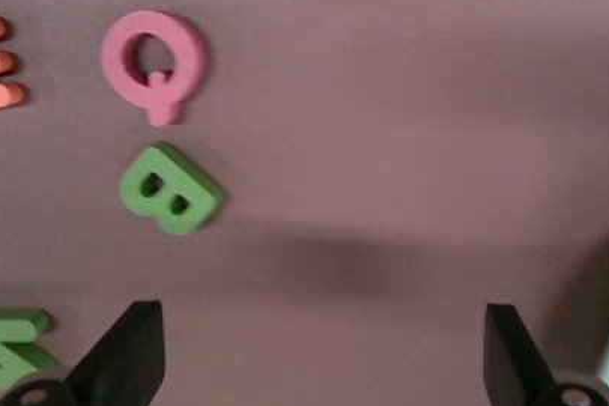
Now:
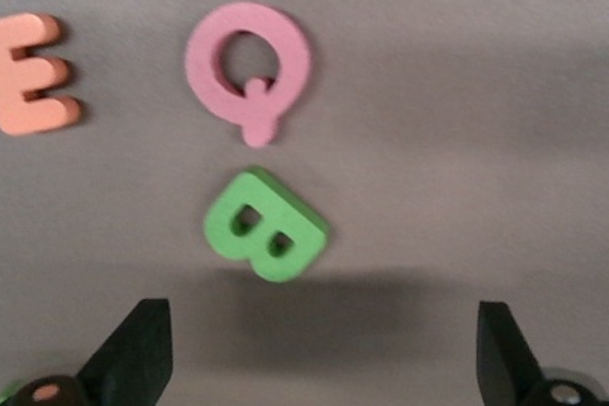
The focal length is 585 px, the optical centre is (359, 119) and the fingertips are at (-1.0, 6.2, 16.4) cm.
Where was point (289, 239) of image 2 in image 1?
[186, 201]
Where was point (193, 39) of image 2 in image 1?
[107, 39]
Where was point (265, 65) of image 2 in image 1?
[167, 60]
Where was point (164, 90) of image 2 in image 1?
[89, 78]
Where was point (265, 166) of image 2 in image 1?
[169, 141]
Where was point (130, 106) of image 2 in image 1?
[62, 90]
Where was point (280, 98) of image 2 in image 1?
[176, 87]
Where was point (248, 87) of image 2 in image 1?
[151, 79]
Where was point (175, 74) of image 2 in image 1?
[97, 66]
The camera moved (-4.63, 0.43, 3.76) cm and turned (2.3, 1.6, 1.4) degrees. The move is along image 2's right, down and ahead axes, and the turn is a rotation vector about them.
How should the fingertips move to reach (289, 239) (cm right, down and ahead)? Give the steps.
Same point in image 1: (186, 201)
Lens distortion: small
With the camera's turn undone = (186, 201) rotated by (-2.3, -1.6, -1.4) degrees = (169, 230)
Disparity in x = 169 - 289 = -120 px
Pixels from centre = 169 - 359 = -190 px
Depth = (focal length * move right - pixels from centre * move ahead) / disparity = (585 * (-4.63) - (-190) * 3.76) / (-120) = (-2708.55 - (-714.4)) / (-120) = -1994.15 / (-120) = 16.6 cm
Right of the camera = (x - centre x) * depth / focal length = (289 - 359) * 16.6 / 585 = -2.0 cm
Down from the camera = (y - centre y) * depth / focal length = (239 - 119) * 16.6 / 585 = 3.4 cm
Offset = (right, down, depth) - fingertips = (-2.0, 3.4, 16.6) - (-1.0, 6.2, 16.4) = (-1.0, -2.8, 0.2) cm
Between the fingers? no
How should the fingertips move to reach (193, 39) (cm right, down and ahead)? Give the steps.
Same point in image 1: (107, 39)
Lens distortion: small
With the camera's turn undone = (107, 39) rotated by (-2.3, -1.6, -1.4) degrees = (87, 68)
Disparity in x = 87 - 193 = -106 px
Pixels from centre = 87 - 359 = -272 px
Depth = (focal length * move right - pixels from centre * move ahead) / disparity = (585 * (-4.63) - (-272) * 3.76) / (-106) = (-2708.55 - (-1022.72)) / (-106) = -1685.83 / (-106) = 15.9 cm
Right of the camera = (x - centre x) * depth / focal length = (193 - 359) * 15.9 / 585 = -4.5 cm
Down from the camera = (y - centre y) * depth / focal length = (39 - 119) * 15.9 / 585 = -2.2 cm
Offset = (right, down, depth) - fingertips = (-4.5, -2.2, 15.9) - (-1.0, 6.2, 16.4) = (-3.5, -8.4, -0.5) cm
Between the fingers? no
